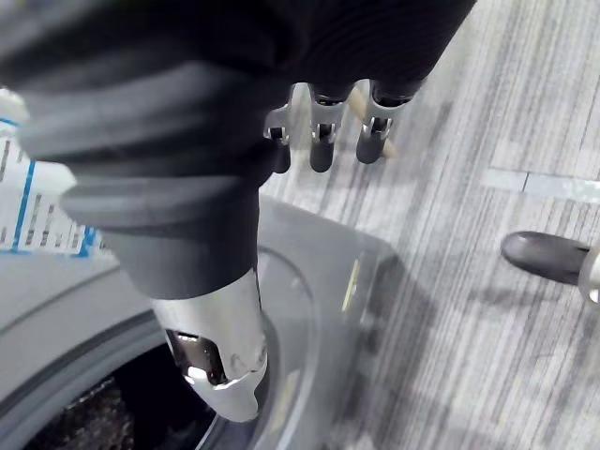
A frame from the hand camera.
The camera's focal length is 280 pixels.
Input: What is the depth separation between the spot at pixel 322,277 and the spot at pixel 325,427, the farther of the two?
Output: approximately 179 mm
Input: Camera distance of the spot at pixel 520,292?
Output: approximately 473 mm
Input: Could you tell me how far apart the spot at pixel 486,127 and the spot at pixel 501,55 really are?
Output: approximately 139 mm
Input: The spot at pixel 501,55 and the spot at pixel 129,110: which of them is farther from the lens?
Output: the spot at pixel 501,55
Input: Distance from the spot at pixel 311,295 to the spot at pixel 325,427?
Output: approximately 363 mm
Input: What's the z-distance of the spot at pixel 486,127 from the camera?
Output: approximately 524 mm
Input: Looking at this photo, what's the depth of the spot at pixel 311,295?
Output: approximately 386 mm
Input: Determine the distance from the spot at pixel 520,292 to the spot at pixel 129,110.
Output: approximately 604 mm
